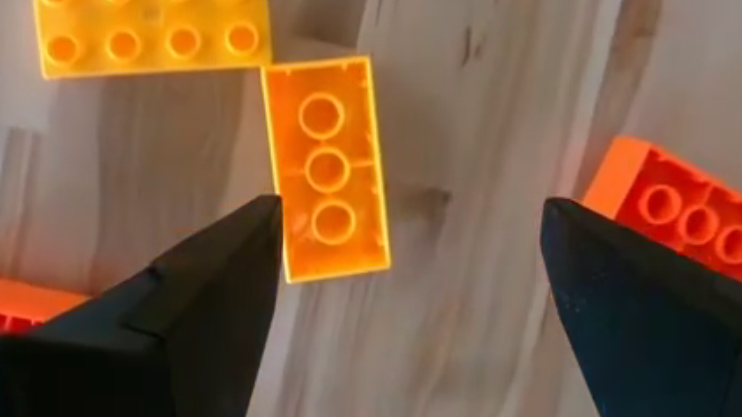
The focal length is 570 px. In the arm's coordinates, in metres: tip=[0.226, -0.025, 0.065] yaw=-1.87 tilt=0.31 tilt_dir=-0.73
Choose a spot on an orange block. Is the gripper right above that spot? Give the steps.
Orange block: pixel (651, 192)
Going straight down, the gripper lands at: (380, 178)
Gap right in the image ~ 0.090 m
Gap up in the image ~ -0.008 m
Image right, in the arm's axes = (cos(yaw), sin(yaw)) = (cos(-1.87), sin(-1.87)) = (-0.295, -0.956)
Image up, in the arm's axes = (-sin(yaw), cos(yaw)) = (0.956, -0.295)
Move = gap right * image right + gap up * image up = 0.090 * (-0.295, -0.956) + (-0.008) * (0.956, -0.295) = (-0.034, -0.084) m
Goal = tip + move = (0.226, -0.025) + (-0.034, -0.084) = (0.192, -0.109) m
Distance to move = sqrt((-0.034)**2 + (-0.084)**2) = 0.091 m
Lined up (within 0.02 m)? 0.091 >= 0.02, so no
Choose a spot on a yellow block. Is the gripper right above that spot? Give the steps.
Yellow block: pixel (134, 14)
Going straight down, the gripper lands at: (380, 178)
Gap right in the image ~ -0.068 m
Gap up in the image ~ 0.047 m
Image right, in the arm's axes = (cos(yaw), sin(yaw)) = (cos(-1.87), sin(-1.87)) = (-0.295, -0.956)
Image up, in the arm's axes = (-sin(yaw), cos(yaw)) = (0.956, -0.295)
Move = gap right * image right + gap up * image up = -0.068 * (-0.295, -0.956) + 0.047 * (0.956, -0.295) = (0.065, 0.051) m
Goal = tip + move = (0.226, -0.025) + (0.065, 0.051) = (0.291, 0.026) m
Distance to move = sqrt(0.065**2 + 0.051**2) = 0.083 m
Lined up (within 0.02 m)? 0.083 >= 0.02, so no
